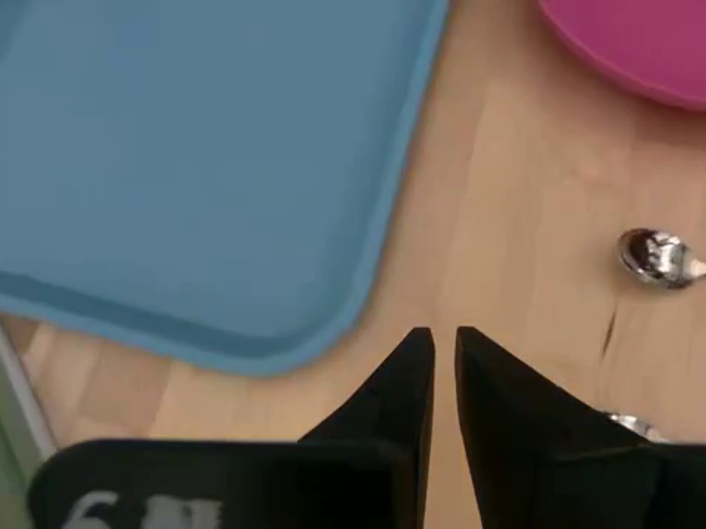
**Along the viewing direction, how far away is the spot at [197, 252]?**
Around 31.5 centimetres.

**Depth reading at the spot at [202, 207]?**
Roughly 32.4 centimetres.

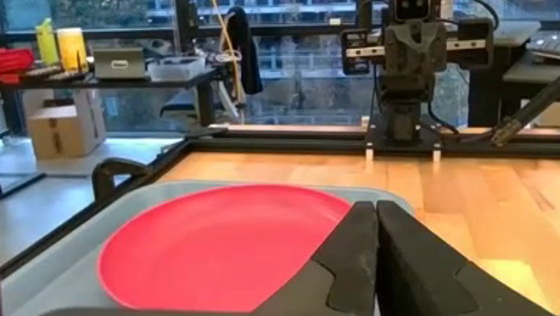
**Along the viewing direction, how far away is the spot at [144, 50]?**
Around 217.4 centimetres.

**Depth reading at the spot at [155, 55]?**
Roughly 232.0 centimetres.

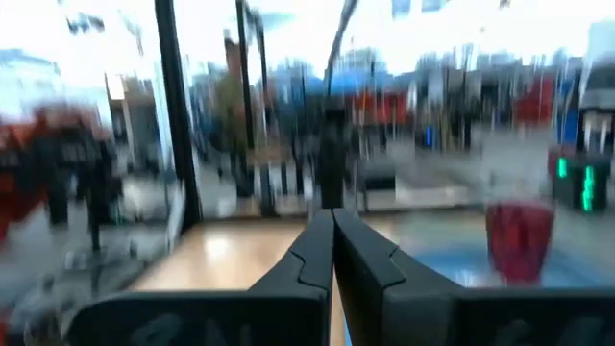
**Along the viewing direction, how far away is the spot at [164, 15]?**
Around 70.3 centimetres.

**Depth reading at the spot at [534, 275]?**
Roughly 45.4 centimetres.

